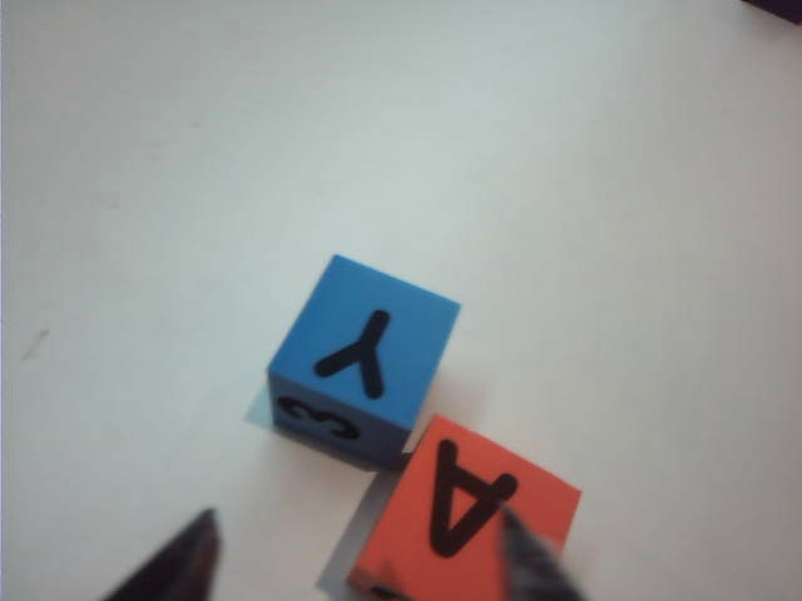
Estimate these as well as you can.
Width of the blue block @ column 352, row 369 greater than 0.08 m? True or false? False.
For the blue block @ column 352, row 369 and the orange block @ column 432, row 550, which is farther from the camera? The blue block.
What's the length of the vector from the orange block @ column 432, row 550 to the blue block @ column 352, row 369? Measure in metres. 0.058 m.
